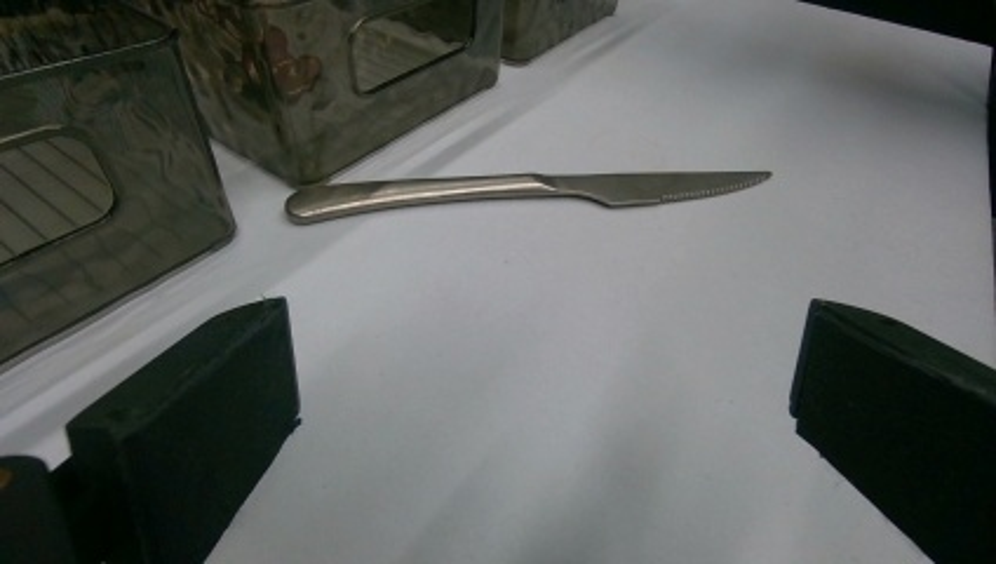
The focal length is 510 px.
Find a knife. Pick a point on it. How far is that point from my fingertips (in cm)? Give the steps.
Where the fingertips would meet: pixel (541, 316), depth ≈ 11.4 cm
Knife: pixel (517, 193), depth ≈ 22.8 cm
Ahead = object depth - fingertip depth = 22.8 - 11.4 = 11.4 cm
Right of the fingertips ≈ -0.1 cm
Down from the fingertips ≈ -4.7 cm
Distance = √(ahead² + right² + down²) = √(11.4² + (-0.1)² + (-4.7)²) = 12.3 cm
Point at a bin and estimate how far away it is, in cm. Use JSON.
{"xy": [355, 81], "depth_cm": 21.0}
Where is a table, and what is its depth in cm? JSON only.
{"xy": [564, 388], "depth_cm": 16.4}
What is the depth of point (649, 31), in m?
0.38
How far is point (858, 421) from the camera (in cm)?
7.1
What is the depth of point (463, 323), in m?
0.18
